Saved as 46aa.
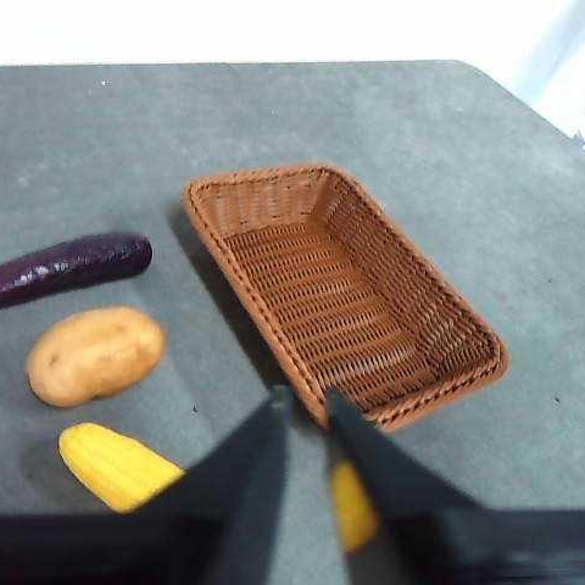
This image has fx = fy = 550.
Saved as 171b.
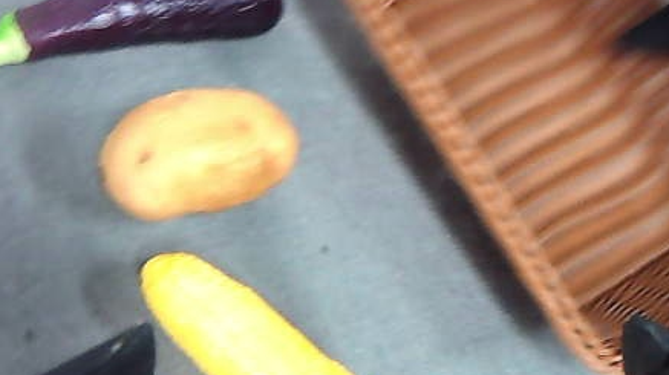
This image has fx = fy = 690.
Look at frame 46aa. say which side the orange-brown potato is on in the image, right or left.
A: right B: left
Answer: B
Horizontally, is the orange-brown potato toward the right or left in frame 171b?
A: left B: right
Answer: A
